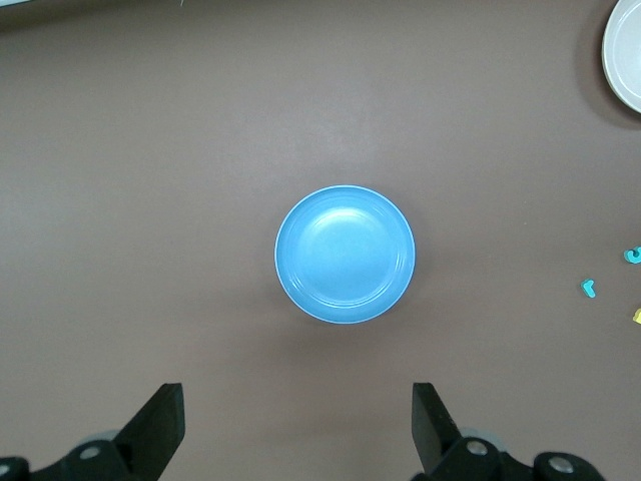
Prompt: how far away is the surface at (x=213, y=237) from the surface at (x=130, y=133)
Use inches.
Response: about 7.5 in

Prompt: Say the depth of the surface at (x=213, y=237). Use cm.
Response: about 57.3 cm

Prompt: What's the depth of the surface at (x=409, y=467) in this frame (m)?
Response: about 0.606 m

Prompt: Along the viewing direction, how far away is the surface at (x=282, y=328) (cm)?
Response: about 58.6 cm

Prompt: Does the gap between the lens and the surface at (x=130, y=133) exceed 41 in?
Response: no

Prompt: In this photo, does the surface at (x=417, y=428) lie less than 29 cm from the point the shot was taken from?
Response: yes

